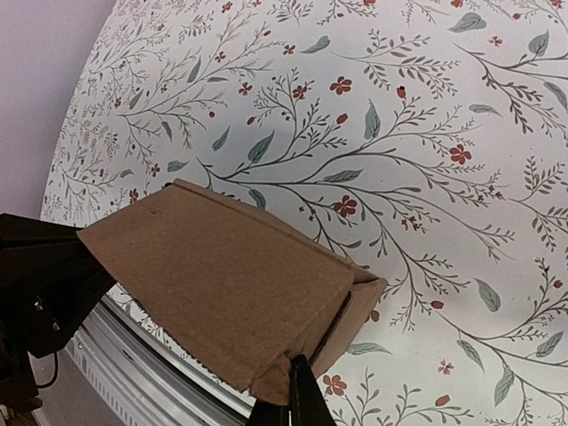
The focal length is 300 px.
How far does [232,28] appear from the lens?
287 millimetres

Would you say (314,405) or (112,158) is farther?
(112,158)

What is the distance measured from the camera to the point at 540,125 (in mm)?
150

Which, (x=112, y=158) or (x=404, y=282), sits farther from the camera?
(x=112, y=158)

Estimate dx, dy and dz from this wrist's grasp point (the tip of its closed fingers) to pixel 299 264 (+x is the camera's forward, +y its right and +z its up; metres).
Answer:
(0.006, 0.004, 0.035)

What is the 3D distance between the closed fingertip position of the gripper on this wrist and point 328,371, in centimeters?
12.8

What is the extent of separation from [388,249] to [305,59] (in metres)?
0.17

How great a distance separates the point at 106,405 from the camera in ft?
1.05

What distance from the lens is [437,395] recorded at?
0.533ft

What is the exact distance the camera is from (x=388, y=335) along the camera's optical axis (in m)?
0.18

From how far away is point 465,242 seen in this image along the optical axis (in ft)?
0.56

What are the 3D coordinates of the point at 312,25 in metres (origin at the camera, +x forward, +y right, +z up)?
(0.242, 0.025, 0.171)

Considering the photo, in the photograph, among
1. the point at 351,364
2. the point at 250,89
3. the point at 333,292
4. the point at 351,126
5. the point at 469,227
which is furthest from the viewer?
the point at 250,89

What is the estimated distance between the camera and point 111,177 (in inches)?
13.91

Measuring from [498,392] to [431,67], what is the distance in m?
0.24

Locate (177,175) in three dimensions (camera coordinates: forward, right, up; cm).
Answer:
(29.1, -10.8, 3.6)

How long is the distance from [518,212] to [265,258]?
0.17 metres

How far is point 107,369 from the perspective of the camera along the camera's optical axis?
0.32 meters

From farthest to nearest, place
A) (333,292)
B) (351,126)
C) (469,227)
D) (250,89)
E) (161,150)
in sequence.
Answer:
(161,150) → (250,89) → (351,126) → (469,227) → (333,292)

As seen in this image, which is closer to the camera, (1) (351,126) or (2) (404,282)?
(2) (404,282)

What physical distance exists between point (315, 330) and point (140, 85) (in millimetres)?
392

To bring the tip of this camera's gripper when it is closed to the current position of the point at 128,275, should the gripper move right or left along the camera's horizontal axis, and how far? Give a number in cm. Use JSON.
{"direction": "left", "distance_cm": 5.4}

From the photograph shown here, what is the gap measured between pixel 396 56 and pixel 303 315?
209 mm

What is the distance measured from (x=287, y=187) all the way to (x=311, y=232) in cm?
4.1

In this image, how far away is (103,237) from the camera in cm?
10.8

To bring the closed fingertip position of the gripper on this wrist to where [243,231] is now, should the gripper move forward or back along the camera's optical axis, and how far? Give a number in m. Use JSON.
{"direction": "forward", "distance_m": 0.019}

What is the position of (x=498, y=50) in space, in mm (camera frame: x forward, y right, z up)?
(166, 161, 122)
